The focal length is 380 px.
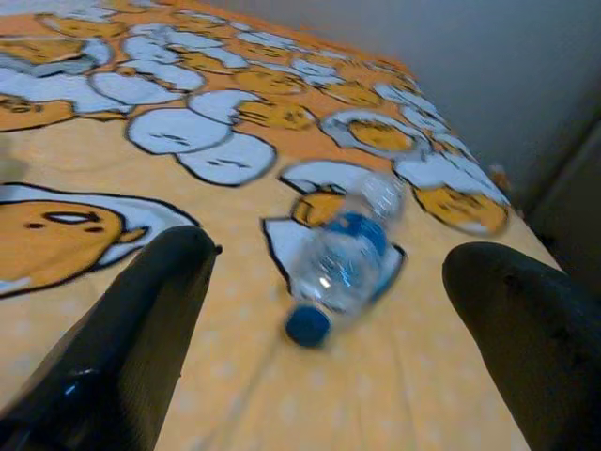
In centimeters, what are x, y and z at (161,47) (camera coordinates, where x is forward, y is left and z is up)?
(73.7, 26.6, 34.1)

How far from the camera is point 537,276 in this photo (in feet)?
0.244

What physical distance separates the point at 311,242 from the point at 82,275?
17.1 centimetres

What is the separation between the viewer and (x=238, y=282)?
0.293 metres

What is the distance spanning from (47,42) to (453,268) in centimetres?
72.9

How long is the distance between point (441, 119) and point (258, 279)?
69.6cm

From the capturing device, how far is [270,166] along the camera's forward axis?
453 millimetres

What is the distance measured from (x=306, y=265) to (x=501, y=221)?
30.6 centimetres

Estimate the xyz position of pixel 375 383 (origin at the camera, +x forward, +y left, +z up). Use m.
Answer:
(0.252, -0.050, -0.106)

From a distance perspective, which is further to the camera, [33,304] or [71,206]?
[71,206]

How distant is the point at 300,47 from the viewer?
3.412 ft

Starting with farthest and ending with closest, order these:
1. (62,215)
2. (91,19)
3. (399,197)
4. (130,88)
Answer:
(91,19) > (130,88) > (399,197) > (62,215)

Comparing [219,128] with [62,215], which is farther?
[219,128]

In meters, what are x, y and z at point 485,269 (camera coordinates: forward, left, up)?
(0.086, -0.042, -0.010)

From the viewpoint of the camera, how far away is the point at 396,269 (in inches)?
13.77

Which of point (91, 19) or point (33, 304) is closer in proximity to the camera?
point (33, 304)

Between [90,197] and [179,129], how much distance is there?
0.597 ft

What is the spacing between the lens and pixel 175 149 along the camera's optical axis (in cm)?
43.3

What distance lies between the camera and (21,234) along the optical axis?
278 mm

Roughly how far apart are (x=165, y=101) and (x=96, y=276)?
0.350 meters

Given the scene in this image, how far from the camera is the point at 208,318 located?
263 millimetres

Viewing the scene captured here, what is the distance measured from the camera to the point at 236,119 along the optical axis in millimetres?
545

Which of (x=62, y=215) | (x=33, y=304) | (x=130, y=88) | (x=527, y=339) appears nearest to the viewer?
(x=527, y=339)
